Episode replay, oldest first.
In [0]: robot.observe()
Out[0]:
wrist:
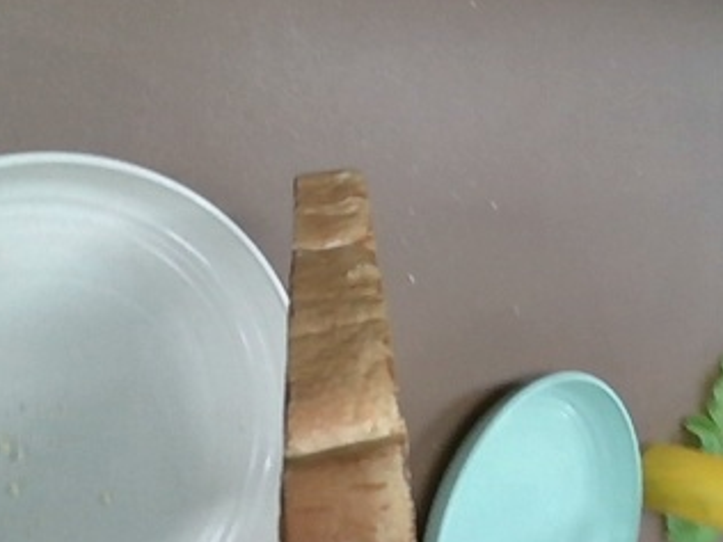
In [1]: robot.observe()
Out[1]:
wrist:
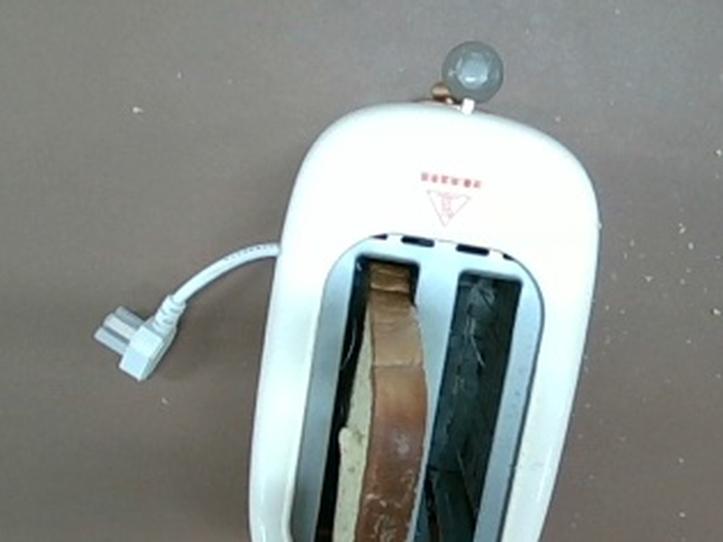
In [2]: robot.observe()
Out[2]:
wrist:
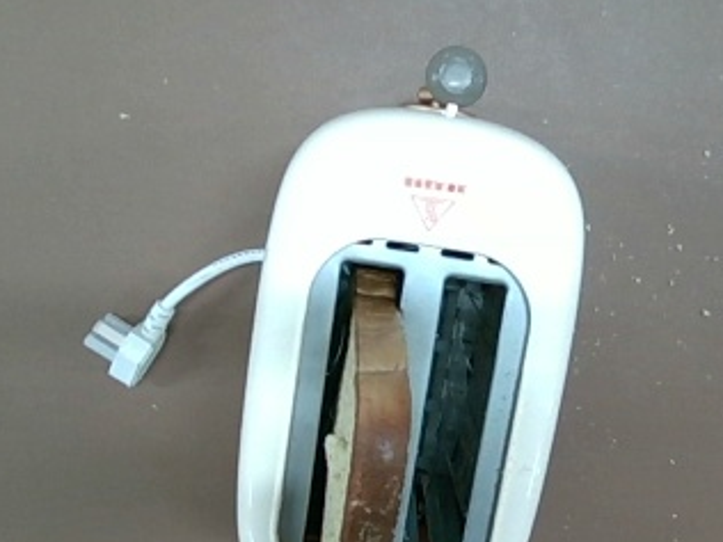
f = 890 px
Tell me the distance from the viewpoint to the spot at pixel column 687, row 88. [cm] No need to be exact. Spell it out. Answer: Forty-nine centimetres
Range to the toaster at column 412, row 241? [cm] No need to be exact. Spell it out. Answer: Thirty-five centimetres
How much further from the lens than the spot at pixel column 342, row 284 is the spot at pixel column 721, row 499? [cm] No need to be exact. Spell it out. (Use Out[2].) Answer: Sixteen centimetres
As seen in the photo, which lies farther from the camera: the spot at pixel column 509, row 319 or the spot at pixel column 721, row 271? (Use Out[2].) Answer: The spot at pixel column 721, row 271
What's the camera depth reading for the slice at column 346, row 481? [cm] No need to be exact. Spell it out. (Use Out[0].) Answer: Twelve centimetres
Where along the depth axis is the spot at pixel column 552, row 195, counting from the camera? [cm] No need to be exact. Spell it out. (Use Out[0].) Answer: Fifty-three centimetres
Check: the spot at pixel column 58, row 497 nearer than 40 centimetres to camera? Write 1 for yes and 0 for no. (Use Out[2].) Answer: 0
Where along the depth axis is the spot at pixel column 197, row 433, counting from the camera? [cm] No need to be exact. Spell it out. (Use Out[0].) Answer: Thirty-five centimetres
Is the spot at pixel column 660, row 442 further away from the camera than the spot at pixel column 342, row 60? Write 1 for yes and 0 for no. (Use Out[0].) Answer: 1
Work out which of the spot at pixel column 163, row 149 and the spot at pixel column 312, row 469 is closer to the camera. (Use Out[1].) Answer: The spot at pixel column 312, row 469
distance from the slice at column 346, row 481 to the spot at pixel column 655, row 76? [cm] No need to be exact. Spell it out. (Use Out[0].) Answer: Fifty-four centimetres
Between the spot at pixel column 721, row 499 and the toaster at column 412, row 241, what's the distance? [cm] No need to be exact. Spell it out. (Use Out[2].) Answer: Thirty-one centimetres
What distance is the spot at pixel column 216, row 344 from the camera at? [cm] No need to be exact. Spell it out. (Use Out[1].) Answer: Fifty-two centimetres
